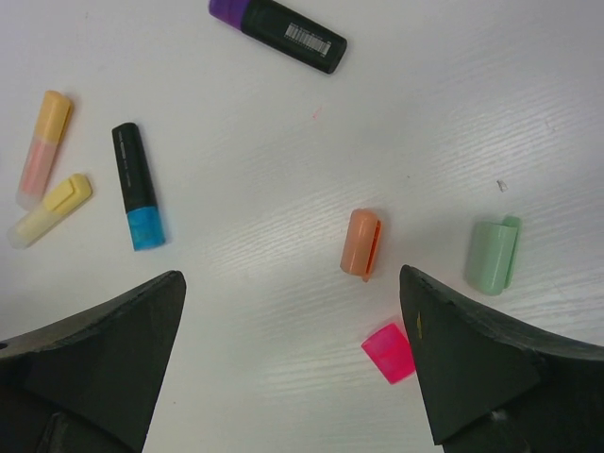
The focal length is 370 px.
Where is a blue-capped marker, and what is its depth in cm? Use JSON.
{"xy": [137, 191], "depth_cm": 29.8}
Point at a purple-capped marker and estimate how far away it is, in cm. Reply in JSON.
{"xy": [262, 19], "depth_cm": 24.6}
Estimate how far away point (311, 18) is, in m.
0.250
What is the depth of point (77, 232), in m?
0.345
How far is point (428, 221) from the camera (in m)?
0.231
